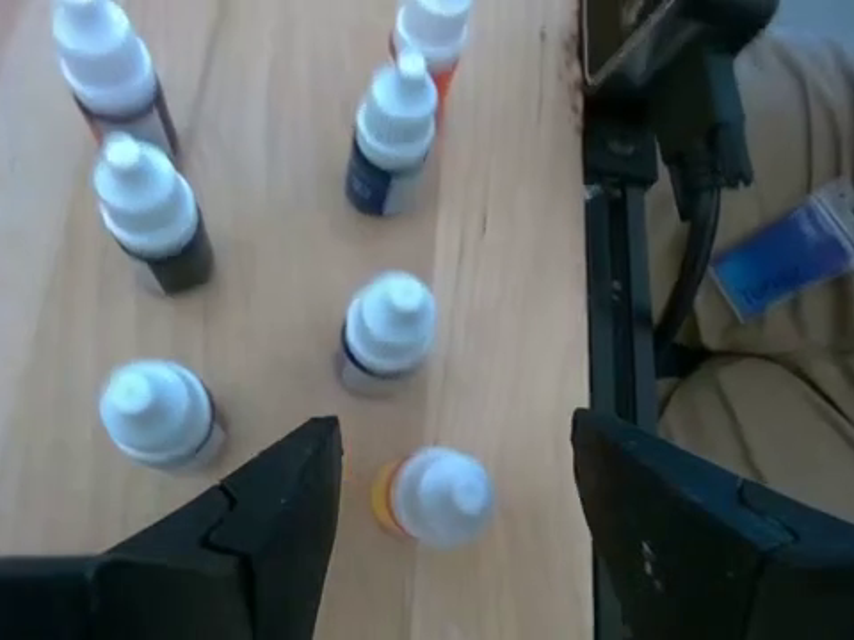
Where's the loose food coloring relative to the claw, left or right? left
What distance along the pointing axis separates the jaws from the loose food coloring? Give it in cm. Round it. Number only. 1
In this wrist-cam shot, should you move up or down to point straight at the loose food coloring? up
